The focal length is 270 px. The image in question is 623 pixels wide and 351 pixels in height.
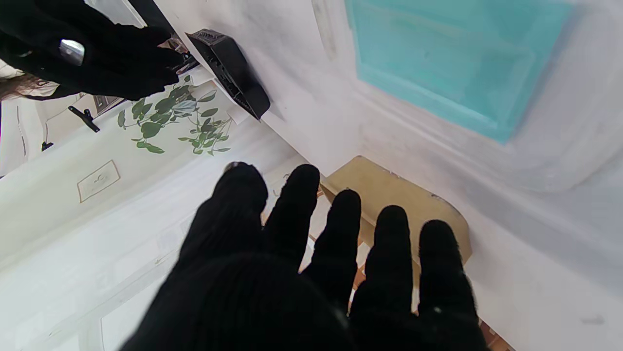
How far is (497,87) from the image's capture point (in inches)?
4.72

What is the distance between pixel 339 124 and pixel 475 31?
0.175 metres

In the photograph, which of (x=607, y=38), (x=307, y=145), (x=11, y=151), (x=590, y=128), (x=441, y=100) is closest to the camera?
(x=607, y=38)

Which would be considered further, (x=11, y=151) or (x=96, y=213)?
(x=11, y=151)

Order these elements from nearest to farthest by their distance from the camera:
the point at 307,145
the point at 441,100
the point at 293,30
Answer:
the point at 441,100 < the point at 293,30 < the point at 307,145

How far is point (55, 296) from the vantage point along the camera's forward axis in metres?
0.584

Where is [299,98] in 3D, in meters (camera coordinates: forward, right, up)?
(0.325, -0.016, 0.091)

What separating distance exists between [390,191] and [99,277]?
694mm

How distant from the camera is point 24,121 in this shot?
123.0 cm

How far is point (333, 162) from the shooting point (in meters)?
0.389

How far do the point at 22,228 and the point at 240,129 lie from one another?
0.666m

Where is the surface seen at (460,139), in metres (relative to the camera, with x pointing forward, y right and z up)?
(0.160, 0.090, 0.020)

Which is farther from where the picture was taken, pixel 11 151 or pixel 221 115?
pixel 11 151

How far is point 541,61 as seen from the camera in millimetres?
99

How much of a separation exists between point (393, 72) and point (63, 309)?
2.592 ft

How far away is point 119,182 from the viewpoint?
0.773 metres

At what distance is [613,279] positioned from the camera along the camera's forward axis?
14.1 cm

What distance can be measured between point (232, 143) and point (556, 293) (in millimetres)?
742

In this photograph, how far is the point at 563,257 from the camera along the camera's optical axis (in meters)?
0.160

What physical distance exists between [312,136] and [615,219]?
1.013 feet

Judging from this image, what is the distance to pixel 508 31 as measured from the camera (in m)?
0.101

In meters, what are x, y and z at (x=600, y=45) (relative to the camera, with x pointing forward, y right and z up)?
(0.083, 0.093, 0.041)

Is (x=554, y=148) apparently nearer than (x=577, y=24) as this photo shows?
No
